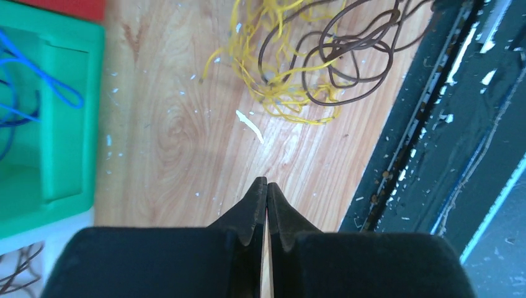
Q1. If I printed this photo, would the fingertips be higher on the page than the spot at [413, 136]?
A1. no

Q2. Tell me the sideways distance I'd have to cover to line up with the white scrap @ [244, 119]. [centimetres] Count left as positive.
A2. +1.9

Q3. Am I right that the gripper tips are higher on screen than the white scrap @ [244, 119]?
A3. no

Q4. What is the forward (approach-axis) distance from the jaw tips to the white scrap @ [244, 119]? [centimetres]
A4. 7.1

